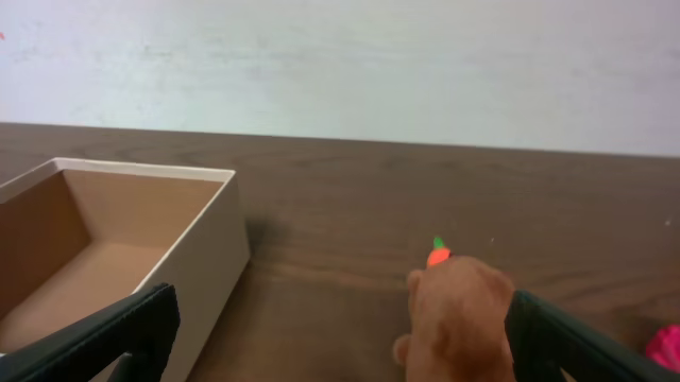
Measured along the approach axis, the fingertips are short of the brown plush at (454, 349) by 6.9 centimeters.
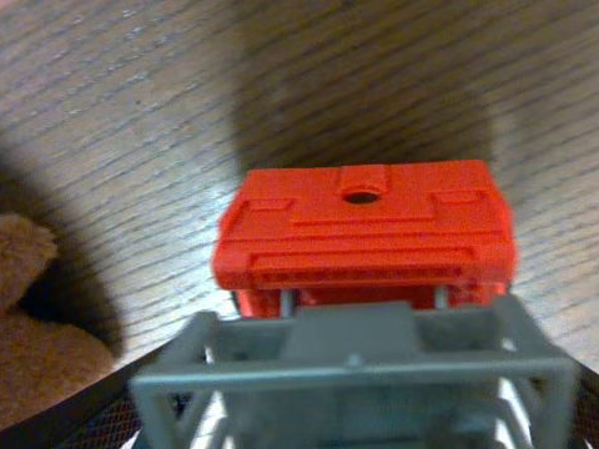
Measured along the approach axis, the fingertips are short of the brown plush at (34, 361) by 1.1 centimeters.
